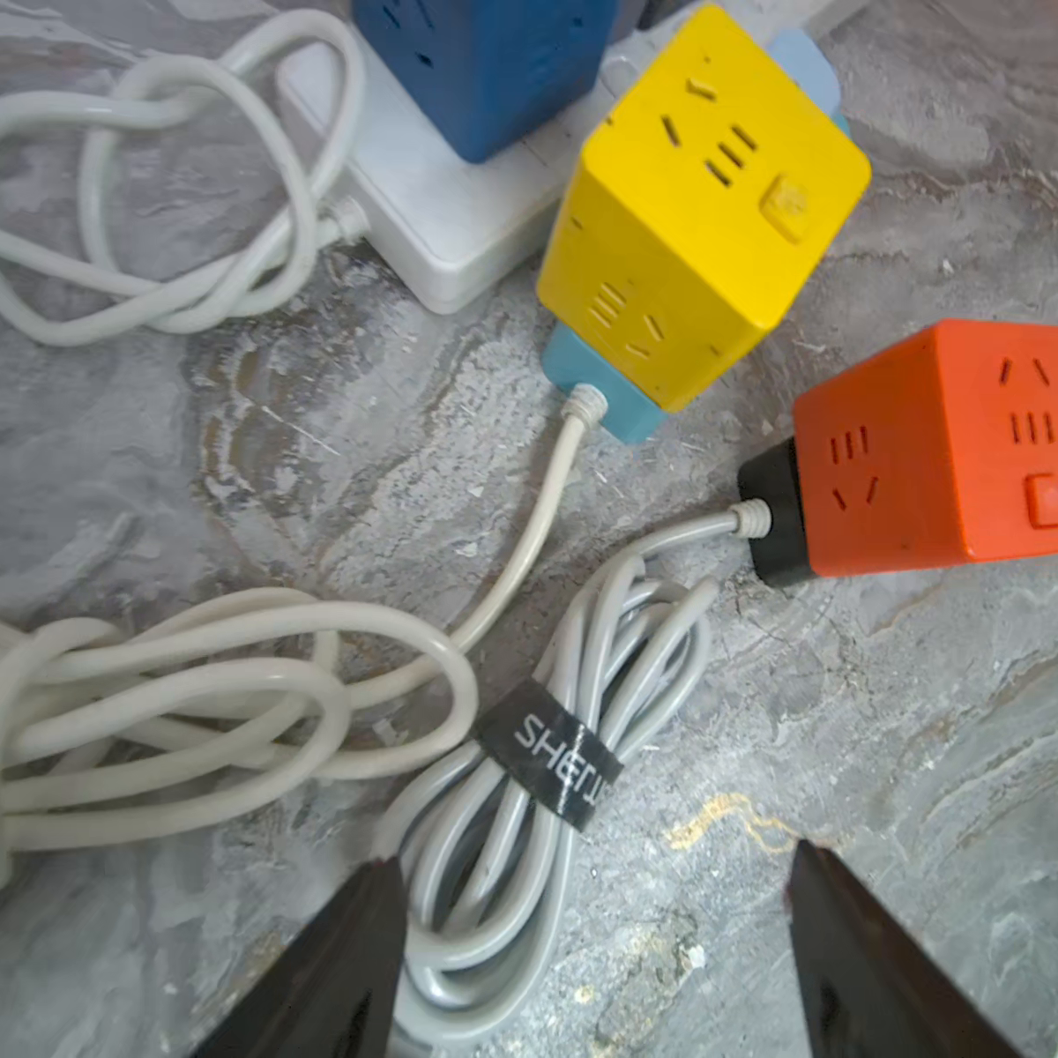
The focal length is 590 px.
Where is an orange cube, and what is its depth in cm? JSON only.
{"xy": [956, 450], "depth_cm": 14.7}
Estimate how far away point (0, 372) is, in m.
0.17
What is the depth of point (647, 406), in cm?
19.7
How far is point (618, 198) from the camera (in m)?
0.14
